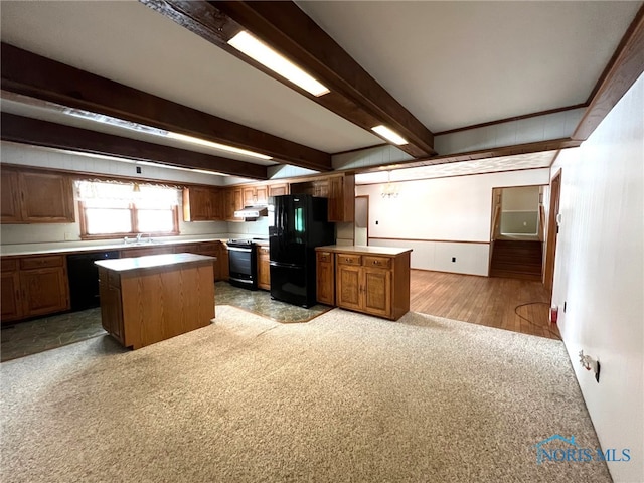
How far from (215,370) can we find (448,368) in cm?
209

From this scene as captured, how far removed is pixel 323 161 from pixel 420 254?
4.03 metres

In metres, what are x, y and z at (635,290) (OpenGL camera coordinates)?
(1.54, -0.24, -1.29)

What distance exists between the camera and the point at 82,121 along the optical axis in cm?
269

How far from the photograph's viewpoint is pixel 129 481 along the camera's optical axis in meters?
1.38

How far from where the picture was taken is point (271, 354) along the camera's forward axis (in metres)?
2.63

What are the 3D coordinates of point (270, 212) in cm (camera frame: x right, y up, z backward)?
(-88, 49, -446)

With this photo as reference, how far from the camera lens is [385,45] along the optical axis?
1.57m

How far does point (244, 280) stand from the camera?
17.3 ft

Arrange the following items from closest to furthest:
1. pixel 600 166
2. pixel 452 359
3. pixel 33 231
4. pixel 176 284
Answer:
pixel 600 166
pixel 452 359
pixel 176 284
pixel 33 231

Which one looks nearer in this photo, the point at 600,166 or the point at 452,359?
the point at 600,166

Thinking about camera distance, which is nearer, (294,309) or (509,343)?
(509,343)

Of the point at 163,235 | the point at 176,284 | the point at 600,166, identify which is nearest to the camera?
the point at 600,166

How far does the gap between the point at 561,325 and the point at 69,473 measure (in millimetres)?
4348

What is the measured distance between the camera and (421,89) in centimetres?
211

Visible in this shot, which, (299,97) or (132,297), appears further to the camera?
(132,297)

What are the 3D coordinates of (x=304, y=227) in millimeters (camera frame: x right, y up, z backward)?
(-272, 210, -4055)

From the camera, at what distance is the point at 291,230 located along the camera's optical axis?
419 centimetres

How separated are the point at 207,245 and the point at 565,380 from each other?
18.9 feet

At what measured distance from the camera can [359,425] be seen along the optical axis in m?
1.74

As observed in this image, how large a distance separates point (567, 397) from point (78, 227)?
6520 millimetres

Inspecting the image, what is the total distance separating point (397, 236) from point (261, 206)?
385 centimetres

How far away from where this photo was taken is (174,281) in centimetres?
308
